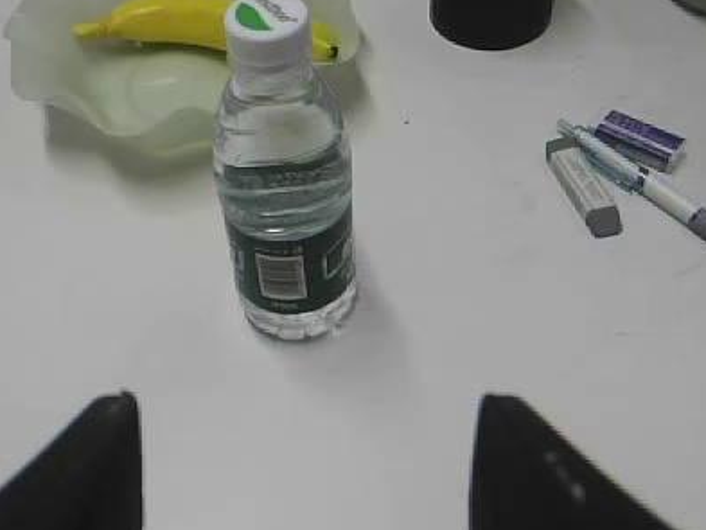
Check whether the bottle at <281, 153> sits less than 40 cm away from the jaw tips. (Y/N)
Y
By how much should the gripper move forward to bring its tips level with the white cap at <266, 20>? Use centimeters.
About 21.8 cm along the axis.
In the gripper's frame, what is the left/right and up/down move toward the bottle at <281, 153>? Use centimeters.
You'd move 0.6 cm left and 2.2 cm down.
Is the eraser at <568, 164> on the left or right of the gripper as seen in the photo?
Right, that's it.
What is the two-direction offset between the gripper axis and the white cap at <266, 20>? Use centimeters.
Move 1.1 cm left and 2.9 cm up.
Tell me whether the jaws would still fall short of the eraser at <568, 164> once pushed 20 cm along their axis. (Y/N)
Y
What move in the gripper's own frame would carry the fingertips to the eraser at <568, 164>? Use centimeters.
Move the gripper 15.0 cm right, 7.1 cm down and 36.4 cm forward.
